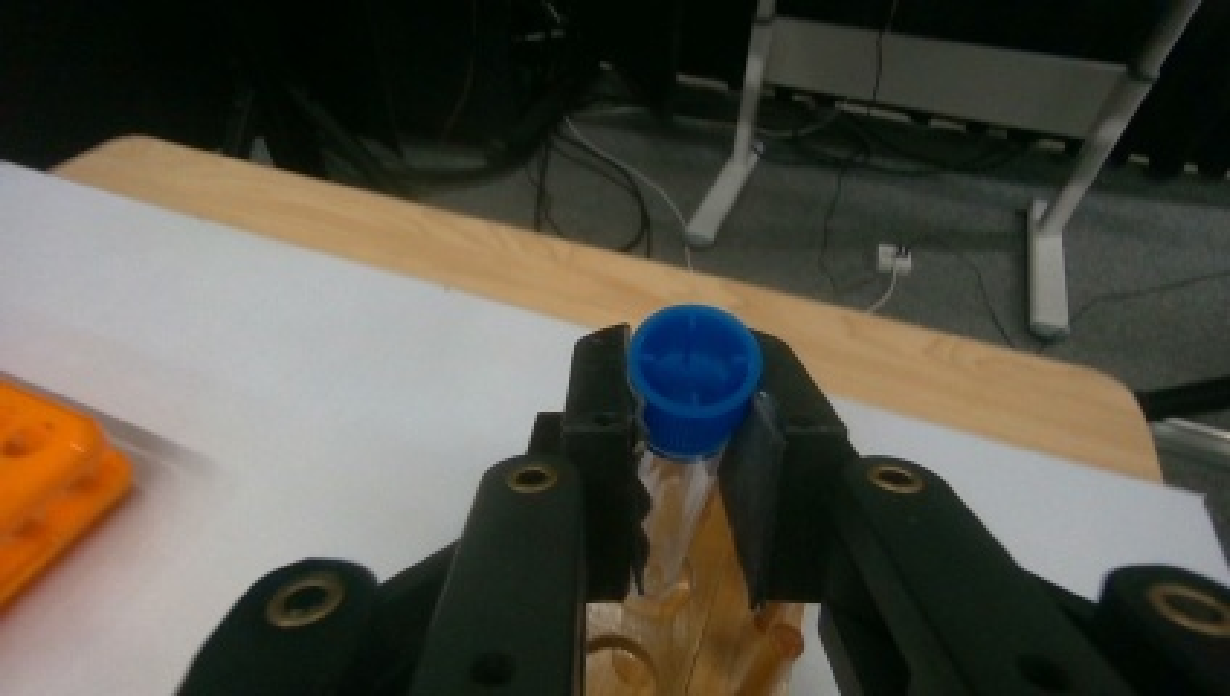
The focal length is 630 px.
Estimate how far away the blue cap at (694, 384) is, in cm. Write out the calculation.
Actual span ≈ 2.1 cm
Opposite edges: (694, 305), (694, 459)
Apparent span = 459 - 305 = 154 px
Depth = focal length * actual span / apparent span = 630 * 2.1 / 154 = 8.6 cm
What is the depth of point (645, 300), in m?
0.41
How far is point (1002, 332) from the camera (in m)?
1.30
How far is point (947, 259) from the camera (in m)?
1.46
